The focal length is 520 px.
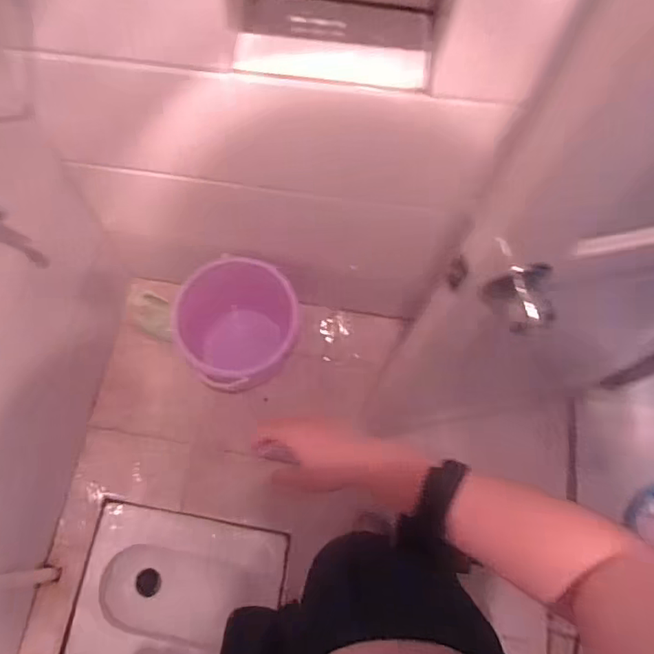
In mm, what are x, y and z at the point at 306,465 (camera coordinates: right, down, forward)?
(-70, 421, 1574)

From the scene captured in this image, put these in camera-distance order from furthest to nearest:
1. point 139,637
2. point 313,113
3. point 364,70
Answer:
point 139,637
point 313,113
point 364,70

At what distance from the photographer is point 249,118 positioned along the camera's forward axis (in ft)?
4.099

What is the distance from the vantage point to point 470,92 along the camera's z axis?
2.790 ft

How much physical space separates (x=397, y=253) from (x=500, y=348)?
438 mm

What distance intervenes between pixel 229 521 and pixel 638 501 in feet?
3.765

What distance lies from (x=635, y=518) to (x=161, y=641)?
53.78 inches

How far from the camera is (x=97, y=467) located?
1.550 m

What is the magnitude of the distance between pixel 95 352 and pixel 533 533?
142.1cm

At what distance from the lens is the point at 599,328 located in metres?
1.543

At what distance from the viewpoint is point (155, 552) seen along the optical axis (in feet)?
5.003

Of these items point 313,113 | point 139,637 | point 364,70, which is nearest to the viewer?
point 364,70

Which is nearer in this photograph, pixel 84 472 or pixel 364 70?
pixel 364 70

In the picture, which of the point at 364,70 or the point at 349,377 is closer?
the point at 364,70

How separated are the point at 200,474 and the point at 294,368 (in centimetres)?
42.9

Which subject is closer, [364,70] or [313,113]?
[364,70]

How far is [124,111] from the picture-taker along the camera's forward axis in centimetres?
108.4

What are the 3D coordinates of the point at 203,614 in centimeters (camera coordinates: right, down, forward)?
(-36.4, 84.0, 148.8)

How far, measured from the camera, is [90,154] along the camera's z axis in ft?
3.574

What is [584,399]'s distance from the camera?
5.228 ft

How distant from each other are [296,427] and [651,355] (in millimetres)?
995

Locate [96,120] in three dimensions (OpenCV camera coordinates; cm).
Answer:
(-48.5, -43.2, 104.7)

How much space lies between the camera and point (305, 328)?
1.564 meters
